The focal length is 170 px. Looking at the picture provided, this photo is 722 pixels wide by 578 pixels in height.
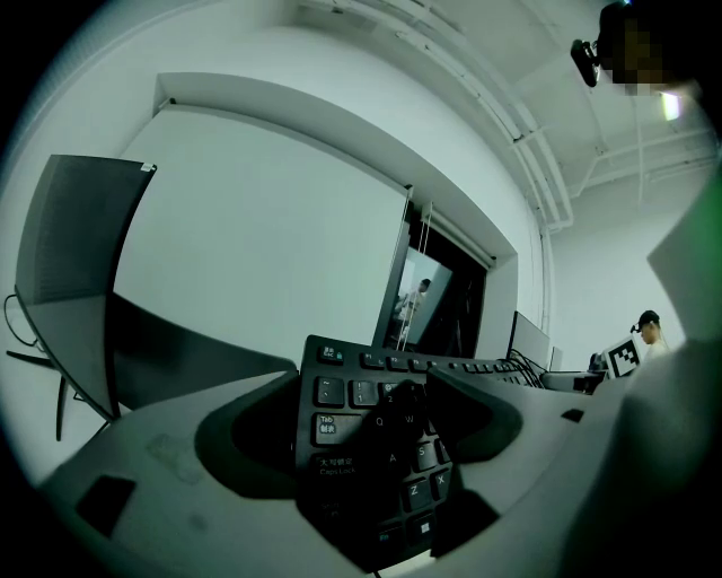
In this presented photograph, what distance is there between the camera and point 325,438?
2.55 inches

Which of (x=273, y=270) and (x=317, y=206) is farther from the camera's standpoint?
(x=317, y=206)

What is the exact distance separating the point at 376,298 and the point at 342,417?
0.52 metres

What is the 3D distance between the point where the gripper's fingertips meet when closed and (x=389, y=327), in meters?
0.65

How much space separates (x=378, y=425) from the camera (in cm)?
7.7

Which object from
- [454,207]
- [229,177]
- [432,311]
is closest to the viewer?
[229,177]

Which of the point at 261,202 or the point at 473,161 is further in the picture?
the point at 473,161

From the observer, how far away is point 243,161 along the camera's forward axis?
1.360 ft

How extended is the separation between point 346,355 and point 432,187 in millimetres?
828

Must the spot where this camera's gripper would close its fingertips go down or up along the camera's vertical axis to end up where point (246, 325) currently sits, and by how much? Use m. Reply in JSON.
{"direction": "down", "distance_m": 0.048}

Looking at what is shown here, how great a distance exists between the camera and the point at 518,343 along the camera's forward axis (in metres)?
0.32

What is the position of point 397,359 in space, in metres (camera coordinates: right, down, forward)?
(0.023, 0.047, 0.108)

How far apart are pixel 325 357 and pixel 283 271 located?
434 mm

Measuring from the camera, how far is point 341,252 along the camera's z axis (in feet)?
1.79

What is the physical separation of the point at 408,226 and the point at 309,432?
2.797ft

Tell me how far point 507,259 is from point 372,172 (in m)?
1.04

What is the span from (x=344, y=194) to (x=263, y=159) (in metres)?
0.31

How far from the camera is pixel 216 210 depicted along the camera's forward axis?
0.38m

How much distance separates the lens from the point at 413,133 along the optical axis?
55.1 centimetres

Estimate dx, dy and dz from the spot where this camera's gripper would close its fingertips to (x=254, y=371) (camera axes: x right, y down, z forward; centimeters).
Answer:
(-19.4, 8.8, 13.5)

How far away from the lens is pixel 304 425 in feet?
0.22

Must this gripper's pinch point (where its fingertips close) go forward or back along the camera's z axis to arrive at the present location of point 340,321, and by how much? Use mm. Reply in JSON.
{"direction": "forward", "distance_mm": 422}

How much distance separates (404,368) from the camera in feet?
0.35

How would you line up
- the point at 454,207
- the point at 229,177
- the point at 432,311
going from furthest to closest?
the point at 432,311, the point at 454,207, the point at 229,177

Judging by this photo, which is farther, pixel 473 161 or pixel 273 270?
pixel 473 161

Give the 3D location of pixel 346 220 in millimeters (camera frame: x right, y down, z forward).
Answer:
(-57, -236, 562)

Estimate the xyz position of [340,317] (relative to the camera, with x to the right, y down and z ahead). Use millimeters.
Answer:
(-74, 91, 532)
